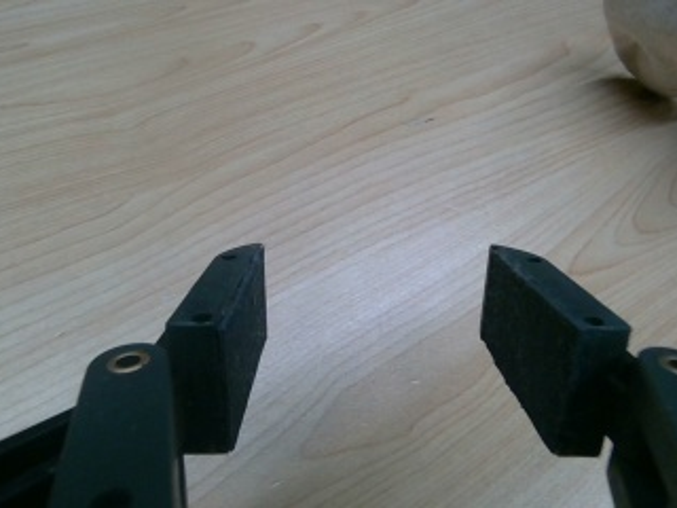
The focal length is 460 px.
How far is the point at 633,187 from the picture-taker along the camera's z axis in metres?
0.22

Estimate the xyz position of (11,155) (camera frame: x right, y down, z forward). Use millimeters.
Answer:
(-152, -46, 210)

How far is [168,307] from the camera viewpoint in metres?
0.17

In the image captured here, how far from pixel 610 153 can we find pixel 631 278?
3.19 inches

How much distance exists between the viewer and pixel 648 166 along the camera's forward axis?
0.770 feet

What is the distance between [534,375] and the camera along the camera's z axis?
8.4cm

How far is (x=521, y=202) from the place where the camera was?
0.21m

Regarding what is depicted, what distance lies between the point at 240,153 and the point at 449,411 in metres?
0.15

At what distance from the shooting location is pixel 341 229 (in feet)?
0.65

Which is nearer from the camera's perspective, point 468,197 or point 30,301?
point 30,301

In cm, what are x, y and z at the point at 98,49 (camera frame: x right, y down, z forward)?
(-14.2, -12.1, 26.8)

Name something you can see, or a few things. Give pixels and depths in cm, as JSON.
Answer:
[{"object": "held sock", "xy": [673, 41], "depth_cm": 22.8}]

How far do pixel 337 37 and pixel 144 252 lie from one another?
0.19 m

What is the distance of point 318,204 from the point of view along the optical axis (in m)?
0.20

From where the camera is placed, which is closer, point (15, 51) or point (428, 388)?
point (428, 388)

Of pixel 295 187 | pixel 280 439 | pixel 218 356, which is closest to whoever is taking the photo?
pixel 218 356

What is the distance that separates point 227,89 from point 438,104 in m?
0.12

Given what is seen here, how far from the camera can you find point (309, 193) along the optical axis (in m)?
0.21
